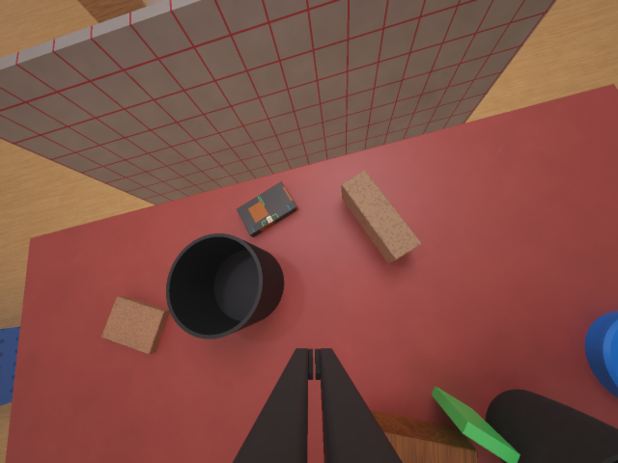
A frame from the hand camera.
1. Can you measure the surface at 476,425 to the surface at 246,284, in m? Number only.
0.255
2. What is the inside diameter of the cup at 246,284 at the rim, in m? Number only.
0.091
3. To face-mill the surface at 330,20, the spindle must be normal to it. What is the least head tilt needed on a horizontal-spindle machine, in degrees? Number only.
0
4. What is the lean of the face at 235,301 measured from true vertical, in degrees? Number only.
90
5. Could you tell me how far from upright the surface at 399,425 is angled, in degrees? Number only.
0
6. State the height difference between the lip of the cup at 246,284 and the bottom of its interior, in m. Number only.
0.080
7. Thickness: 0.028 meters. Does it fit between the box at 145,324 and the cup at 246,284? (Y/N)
Y
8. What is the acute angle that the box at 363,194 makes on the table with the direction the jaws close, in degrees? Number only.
59
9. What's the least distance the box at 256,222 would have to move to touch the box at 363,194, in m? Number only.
0.059
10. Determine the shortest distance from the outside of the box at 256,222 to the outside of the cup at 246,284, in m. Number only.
0.013
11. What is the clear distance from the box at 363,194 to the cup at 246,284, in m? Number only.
0.115
